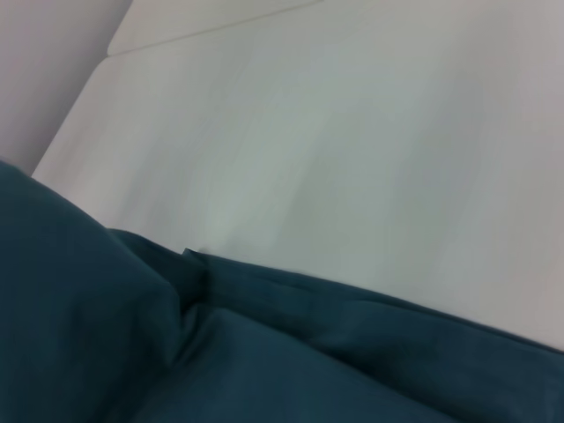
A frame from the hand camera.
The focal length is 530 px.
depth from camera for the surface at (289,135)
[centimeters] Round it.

43

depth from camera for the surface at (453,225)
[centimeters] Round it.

30

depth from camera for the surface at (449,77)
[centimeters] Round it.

35

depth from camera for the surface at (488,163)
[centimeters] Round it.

30

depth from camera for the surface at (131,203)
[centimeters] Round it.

56

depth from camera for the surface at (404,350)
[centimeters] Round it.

27

